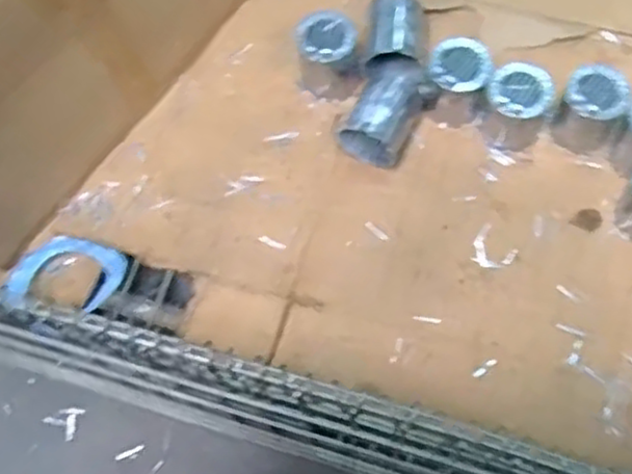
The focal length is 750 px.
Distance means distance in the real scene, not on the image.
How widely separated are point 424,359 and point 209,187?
1.307ft

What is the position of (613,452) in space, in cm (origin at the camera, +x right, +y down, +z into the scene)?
(37.6, 27.3, 94.0)

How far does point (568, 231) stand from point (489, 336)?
0.191 metres

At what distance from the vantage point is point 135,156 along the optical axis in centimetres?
114.6

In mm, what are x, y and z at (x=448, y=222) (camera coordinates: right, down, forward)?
(189, -20, 1063)

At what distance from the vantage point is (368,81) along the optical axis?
1.091 metres

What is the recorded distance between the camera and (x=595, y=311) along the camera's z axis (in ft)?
3.268

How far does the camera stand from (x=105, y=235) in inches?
43.25

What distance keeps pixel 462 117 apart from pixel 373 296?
0.962 ft

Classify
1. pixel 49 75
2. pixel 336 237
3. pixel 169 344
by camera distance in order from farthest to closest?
pixel 336 237 → pixel 49 75 → pixel 169 344

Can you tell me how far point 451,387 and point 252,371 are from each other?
40.1 centimetres

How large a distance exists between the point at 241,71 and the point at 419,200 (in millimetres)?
347

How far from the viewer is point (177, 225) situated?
3.575 ft

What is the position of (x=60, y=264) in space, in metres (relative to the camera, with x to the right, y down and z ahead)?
(-0.357, 0.038, 1.079)

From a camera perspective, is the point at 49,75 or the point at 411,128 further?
the point at 411,128

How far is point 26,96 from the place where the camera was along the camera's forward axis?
96.0cm

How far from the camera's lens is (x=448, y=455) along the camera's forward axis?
25.51 inches

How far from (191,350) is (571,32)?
772 mm

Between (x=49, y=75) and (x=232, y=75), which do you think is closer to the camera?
(x=49, y=75)

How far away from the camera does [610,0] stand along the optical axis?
1.174 meters

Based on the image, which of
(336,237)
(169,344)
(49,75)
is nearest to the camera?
(169,344)

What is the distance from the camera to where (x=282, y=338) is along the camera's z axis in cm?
102.5

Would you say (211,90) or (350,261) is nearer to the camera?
(350,261)
